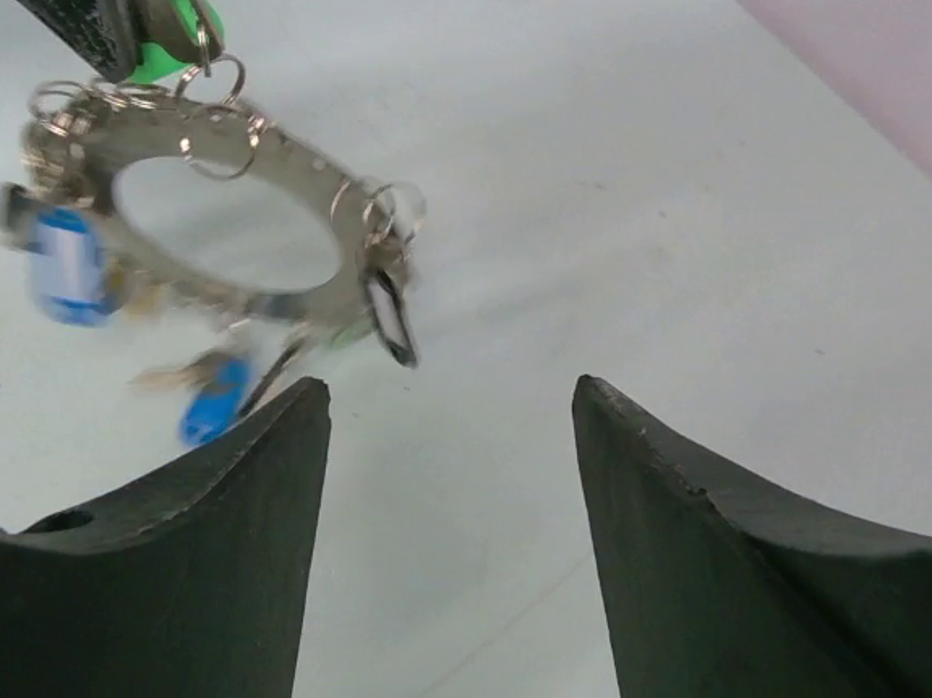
Q: If a radar at the camera scanned the scene, which of the blue key at 213,410 or the green tag at 159,65 would give the shorter echo delay?
A. the blue key
B. the green tag
A: B.
Q: Which vertical rule-of-thirds line is the green tag at 159,65 farther from: left or right?
A. left
B. right
A: B.
Q: In an image editor, if I drag the gripper horizontally until it overlaps the green tag at 159,65, which direction, left or right, do I drag?
A. right
B. left
A: B.
